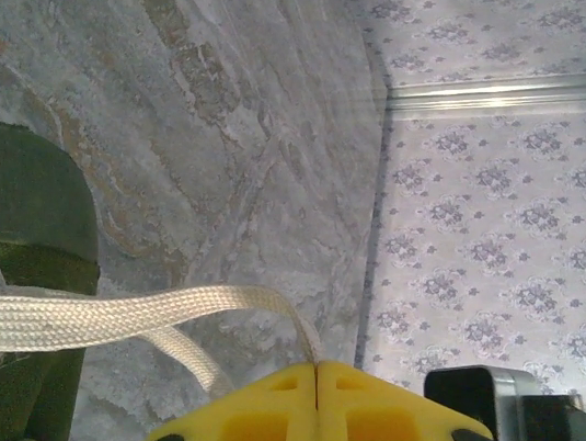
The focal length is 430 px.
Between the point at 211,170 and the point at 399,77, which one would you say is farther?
the point at 399,77

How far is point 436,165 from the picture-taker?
689mm

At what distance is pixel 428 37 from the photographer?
0.576 meters

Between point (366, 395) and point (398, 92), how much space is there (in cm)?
70.5

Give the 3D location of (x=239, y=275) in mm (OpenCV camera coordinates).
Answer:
(-39, 41, 318)

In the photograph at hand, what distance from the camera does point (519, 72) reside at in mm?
623

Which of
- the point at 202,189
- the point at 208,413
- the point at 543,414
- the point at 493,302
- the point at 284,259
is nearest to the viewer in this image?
the point at 208,413

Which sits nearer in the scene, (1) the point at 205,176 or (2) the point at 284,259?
(1) the point at 205,176

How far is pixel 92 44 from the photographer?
7.80 inches

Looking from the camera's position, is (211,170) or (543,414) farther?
(211,170)

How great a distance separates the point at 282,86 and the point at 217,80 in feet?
0.297

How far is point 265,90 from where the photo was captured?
0.338 meters

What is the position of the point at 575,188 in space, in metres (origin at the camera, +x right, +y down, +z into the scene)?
(0.399, -0.046, 0.591)

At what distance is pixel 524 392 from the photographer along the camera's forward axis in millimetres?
147

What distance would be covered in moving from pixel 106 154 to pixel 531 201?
595 mm

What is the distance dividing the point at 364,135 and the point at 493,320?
31.7 centimetres

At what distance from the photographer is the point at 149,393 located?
242mm

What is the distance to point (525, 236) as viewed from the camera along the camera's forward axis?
0.605 meters

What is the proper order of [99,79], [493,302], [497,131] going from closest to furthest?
[99,79] < [493,302] < [497,131]

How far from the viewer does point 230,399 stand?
7.3 centimetres

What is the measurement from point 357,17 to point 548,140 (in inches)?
13.20

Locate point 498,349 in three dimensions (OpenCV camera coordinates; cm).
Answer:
(28.5, 17.8, 58.3)

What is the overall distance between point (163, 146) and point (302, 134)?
183 mm
